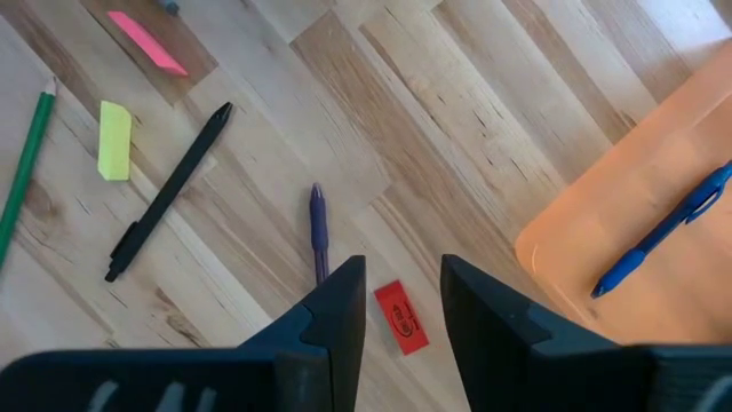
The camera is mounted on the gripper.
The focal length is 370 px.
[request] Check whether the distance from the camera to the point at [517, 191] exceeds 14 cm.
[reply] yes
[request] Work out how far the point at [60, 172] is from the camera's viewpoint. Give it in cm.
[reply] 24.7 cm
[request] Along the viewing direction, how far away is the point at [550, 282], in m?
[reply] 0.269 m
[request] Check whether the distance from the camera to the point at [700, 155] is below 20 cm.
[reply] no
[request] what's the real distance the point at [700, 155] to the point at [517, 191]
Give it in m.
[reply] 0.139 m
